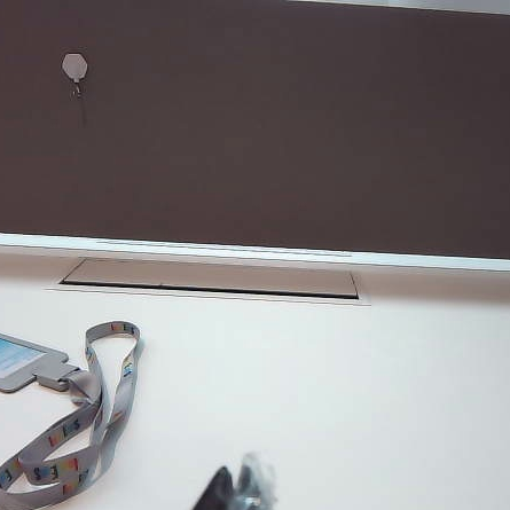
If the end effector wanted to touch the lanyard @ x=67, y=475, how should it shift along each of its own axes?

Left: 5.2 inches, down: 7.8 inches and forward: 5.9 inches.

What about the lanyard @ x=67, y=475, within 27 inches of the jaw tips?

Yes.

